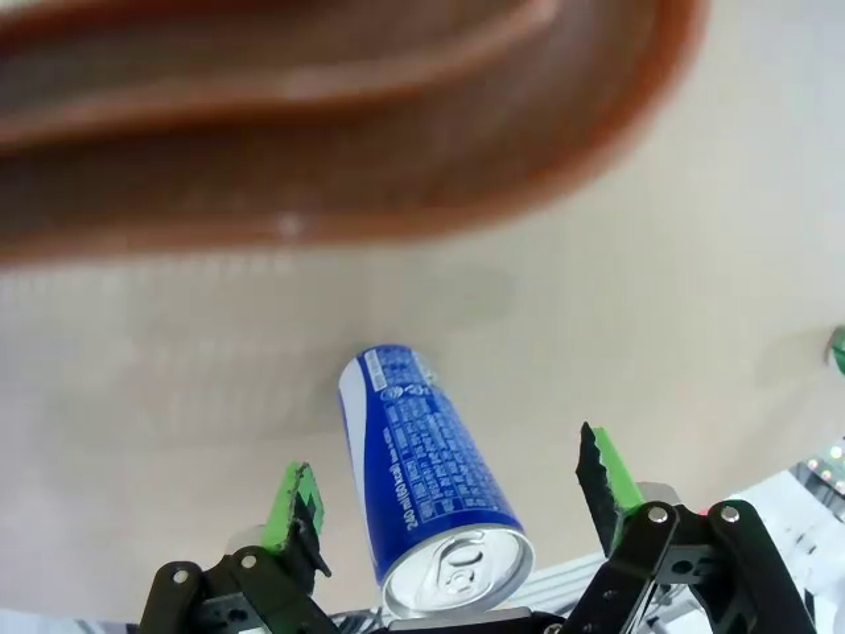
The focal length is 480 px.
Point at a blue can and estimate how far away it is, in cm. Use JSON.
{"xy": [429, 482], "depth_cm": 14.8}
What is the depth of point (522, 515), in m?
0.328
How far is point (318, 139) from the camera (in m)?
0.203
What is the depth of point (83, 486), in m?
0.235
